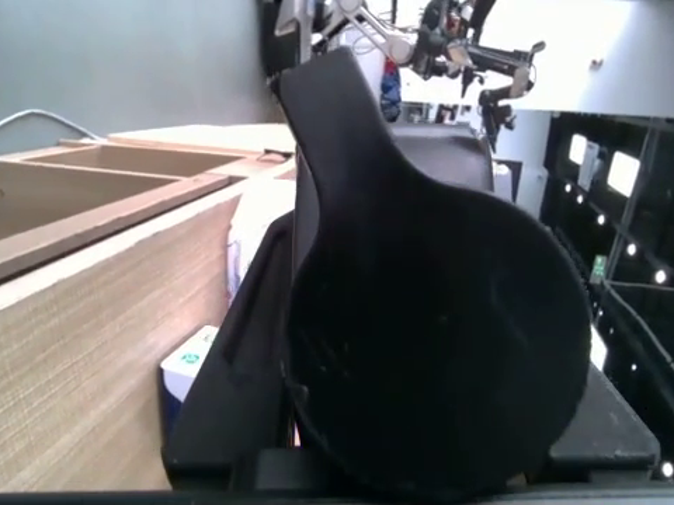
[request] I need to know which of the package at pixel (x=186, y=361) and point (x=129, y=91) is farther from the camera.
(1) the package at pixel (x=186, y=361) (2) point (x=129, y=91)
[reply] (2) point (x=129, y=91)
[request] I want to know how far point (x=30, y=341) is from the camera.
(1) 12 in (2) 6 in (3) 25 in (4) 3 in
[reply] (1) 12 in
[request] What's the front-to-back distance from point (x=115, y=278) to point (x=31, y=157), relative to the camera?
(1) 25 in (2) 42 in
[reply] (1) 25 in
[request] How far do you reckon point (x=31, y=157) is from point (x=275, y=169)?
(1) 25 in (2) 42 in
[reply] (1) 25 in
